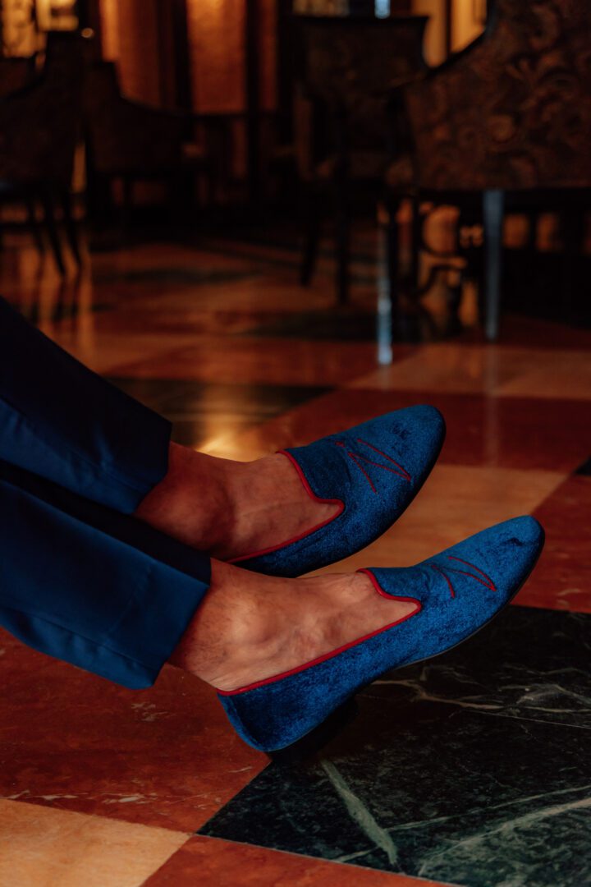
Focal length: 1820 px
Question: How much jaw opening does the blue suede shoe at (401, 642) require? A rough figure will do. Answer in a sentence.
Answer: The span of the blue suede shoe at (401, 642) from edge to edge is 9 cm.

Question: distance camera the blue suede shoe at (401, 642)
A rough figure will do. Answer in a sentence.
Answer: The depth of the blue suede shoe at (401, 642) is 162 cm.

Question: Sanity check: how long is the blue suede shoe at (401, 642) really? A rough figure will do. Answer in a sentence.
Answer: Measured along its longest side, the blue suede shoe at (401, 642) is about 32 cm.

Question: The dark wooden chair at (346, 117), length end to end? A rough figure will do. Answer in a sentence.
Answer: Tip to tip, the dark wooden chair at (346, 117) measures about 76 cm.

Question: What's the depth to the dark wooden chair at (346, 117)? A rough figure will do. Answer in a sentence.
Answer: Looking through the camera, the dark wooden chair at (346, 117) is about 453 cm away.

